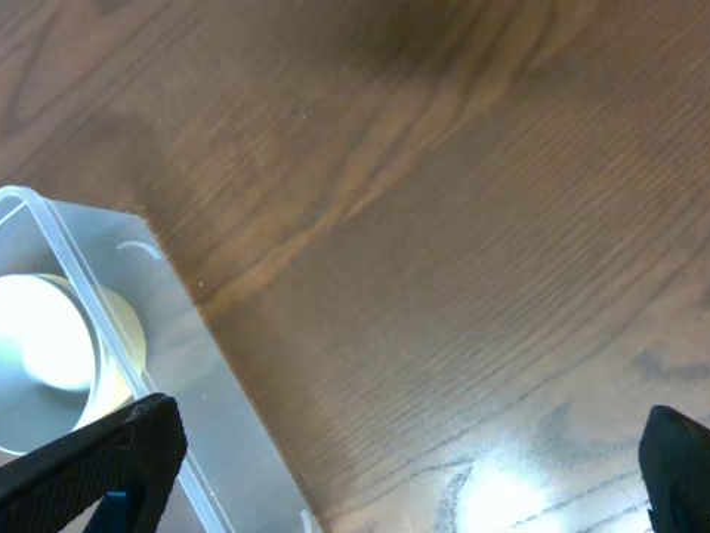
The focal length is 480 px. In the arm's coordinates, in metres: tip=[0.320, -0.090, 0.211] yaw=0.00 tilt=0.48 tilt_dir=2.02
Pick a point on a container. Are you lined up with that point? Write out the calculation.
Container: pixel (27, 234)
Where the gripper would land: (483, 317)
Gap right in the picture ≈ -0.293 m
Gap up in the picture ≈ 0.053 m
Picture right, in the arm's axes = (cos(yaw), sin(yaw)) = (cos(0.00), sin(0.00)) = (1.000, 0.000)
Picture up, in the arm's axes = (-sin(yaw), cos(yaw)) = (0.000, 1.000)
Move = gap right * picture right + gap up * picture up = -0.293 * (1.000, 0.000) + 0.053 * (0.000, 1.000) = (-0.293, 0.053) m
New position = tip + move = (0.320, -0.090) + (-0.293, 0.053) = (0.027, -0.037) m
Distance to move = sqrt((-0.293)^2 + 0.053^2) = 0.298 m
Lined up (within 0.02 m)? 0.298 >= 0.02, so no
